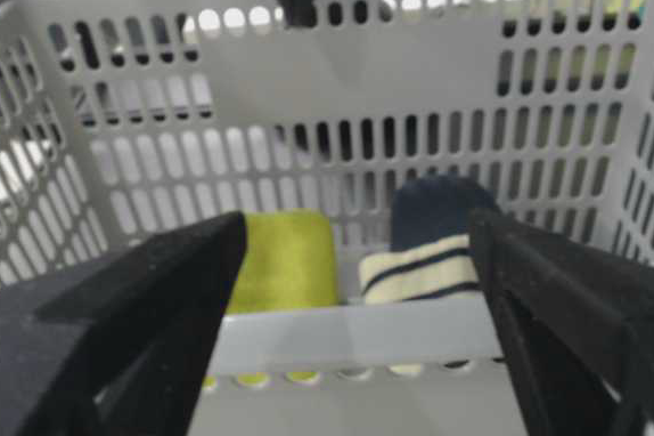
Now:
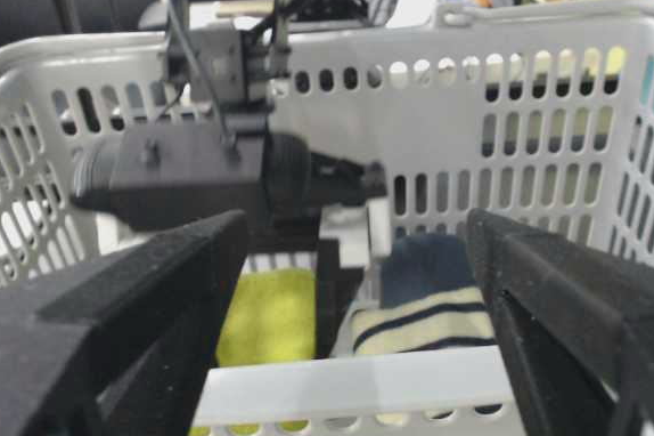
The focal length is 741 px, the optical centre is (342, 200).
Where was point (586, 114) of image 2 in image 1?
[607, 52]
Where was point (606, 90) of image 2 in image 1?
[630, 26]
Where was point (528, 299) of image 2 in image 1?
on the gripper
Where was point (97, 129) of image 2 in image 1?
[96, 65]
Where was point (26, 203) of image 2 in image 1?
[25, 143]
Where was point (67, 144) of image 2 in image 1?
[66, 81]
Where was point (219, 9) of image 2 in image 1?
out of view
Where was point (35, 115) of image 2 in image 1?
[33, 51]
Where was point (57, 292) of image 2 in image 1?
on the gripper
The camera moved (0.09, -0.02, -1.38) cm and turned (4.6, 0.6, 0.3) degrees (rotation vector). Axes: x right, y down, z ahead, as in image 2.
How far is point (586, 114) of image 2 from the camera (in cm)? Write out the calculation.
Match in image 1: (607, 52)
Lens distortion: small
Without the rotation = (607, 52) rotated by (-4.6, -0.6, -0.3) degrees = (594, 112)
Disparity in x = 594 - 586 = 8 px, too small to triangulate
Estimated depth ≈ 46.3 cm
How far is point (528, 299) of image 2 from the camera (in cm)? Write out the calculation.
Match in image 1: it moves with the camera, so can't triangulate
Estimated depth ≈ 11.7 cm
